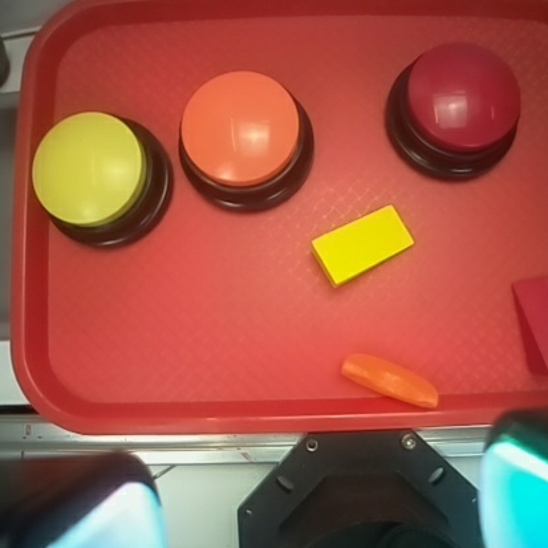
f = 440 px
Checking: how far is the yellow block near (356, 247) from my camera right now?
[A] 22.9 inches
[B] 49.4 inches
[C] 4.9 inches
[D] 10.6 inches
[D]

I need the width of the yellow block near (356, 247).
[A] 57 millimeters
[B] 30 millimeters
[B]

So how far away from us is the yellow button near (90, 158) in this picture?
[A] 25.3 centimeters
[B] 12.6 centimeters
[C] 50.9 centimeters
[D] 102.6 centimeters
[A]

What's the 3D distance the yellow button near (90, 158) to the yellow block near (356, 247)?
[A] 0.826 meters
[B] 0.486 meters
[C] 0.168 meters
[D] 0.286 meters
[C]

